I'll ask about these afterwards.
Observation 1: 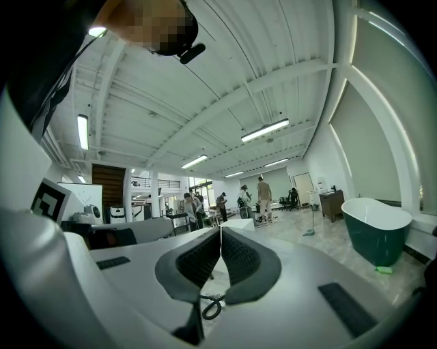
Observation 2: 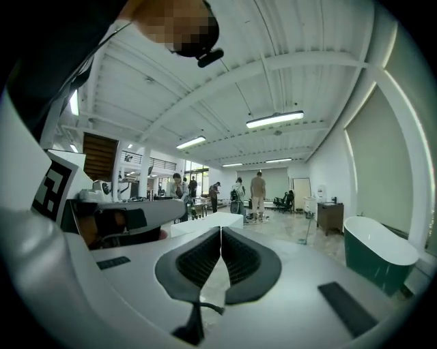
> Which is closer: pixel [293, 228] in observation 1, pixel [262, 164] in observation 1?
Pixel [293, 228] in observation 1
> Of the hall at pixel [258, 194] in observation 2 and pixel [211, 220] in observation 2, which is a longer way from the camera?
The hall at pixel [258, 194] in observation 2
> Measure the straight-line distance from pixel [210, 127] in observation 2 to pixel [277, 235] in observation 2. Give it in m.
3.48 meters
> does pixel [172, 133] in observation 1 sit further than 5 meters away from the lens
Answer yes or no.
No
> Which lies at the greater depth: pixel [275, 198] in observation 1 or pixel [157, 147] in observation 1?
Pixel [275, 198] in observation 1
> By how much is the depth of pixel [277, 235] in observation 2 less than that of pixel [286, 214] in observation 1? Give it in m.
1.86 meters
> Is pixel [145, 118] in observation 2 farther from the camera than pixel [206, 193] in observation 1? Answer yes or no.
No
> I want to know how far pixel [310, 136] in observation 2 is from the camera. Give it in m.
2.72 meters
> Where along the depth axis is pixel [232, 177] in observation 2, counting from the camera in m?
5.54 meters
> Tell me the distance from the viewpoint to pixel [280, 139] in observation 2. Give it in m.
3.27 meters
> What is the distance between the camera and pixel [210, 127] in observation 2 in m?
2.75 meters
